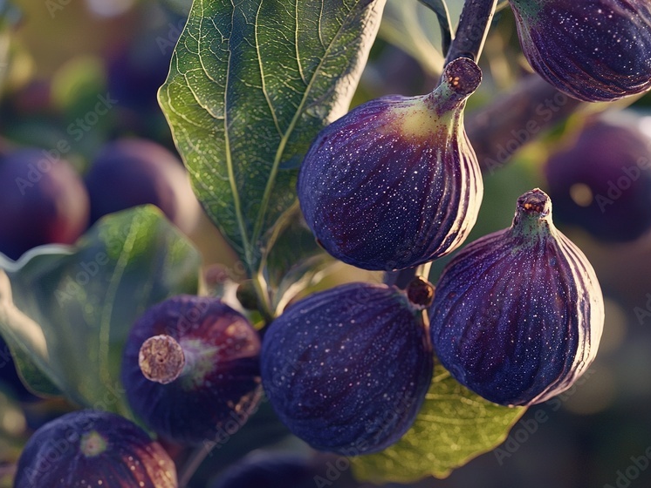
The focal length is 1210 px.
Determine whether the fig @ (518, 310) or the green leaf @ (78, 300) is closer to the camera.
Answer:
the fig
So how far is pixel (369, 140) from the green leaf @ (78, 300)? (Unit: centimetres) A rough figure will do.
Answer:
approx. 16 cm
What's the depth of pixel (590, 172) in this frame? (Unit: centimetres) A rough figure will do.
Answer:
approx. 48 cm
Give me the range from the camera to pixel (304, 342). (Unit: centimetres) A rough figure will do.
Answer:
approx. 33 cm
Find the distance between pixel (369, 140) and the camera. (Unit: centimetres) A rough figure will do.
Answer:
approx. 31 cm
